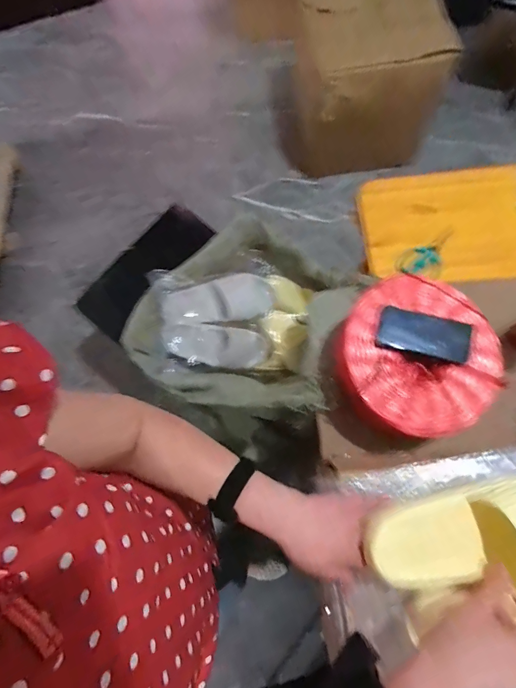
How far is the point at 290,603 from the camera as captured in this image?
3.643 feet

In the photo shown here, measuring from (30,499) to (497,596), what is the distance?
0.434 metres

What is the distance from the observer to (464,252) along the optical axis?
0.819 meters

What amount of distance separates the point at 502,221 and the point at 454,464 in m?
0.683

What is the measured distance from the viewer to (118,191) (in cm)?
179.6

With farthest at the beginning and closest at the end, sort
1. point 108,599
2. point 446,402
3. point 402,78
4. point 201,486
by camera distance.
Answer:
1. point 402,78
2. point 446,402
3. point 201,486
4. point 108,599

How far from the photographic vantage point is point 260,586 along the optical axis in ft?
3.951

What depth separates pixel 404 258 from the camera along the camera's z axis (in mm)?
823

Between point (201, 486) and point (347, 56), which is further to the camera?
point (347, 56)

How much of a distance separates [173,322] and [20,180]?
1384mm

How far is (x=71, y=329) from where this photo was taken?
5.019 ft

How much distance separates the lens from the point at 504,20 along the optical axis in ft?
5.021

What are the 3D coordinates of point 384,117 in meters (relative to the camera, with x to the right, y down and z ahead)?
(0.554, -0.987, 1.554)

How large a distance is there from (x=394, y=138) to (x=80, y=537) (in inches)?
75.65

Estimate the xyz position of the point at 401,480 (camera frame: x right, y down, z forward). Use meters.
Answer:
(0.184, 0.176, 0.447)

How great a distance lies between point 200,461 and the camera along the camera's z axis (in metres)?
0.389

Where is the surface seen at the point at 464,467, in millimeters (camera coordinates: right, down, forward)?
(266, 159, 445)

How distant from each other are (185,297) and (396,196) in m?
0.557

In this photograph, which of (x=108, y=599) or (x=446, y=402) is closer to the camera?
(x=108, y=599)

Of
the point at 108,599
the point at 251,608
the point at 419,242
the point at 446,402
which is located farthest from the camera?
the point at 251,608

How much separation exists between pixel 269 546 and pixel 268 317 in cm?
92.7

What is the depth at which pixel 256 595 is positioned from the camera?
3.895 ft

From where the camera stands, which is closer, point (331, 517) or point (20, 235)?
point (331, 517)
